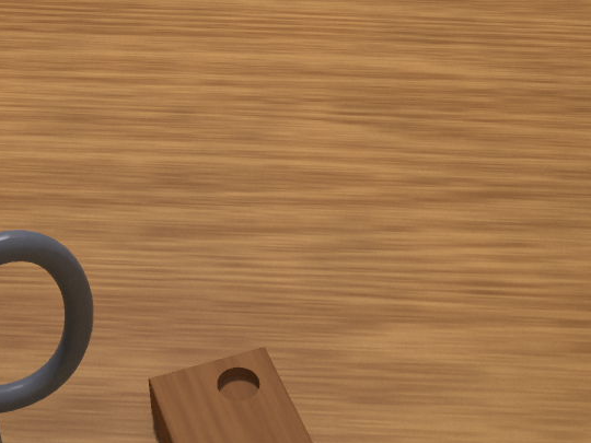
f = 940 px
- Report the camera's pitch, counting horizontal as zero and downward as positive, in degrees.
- 41 degrees
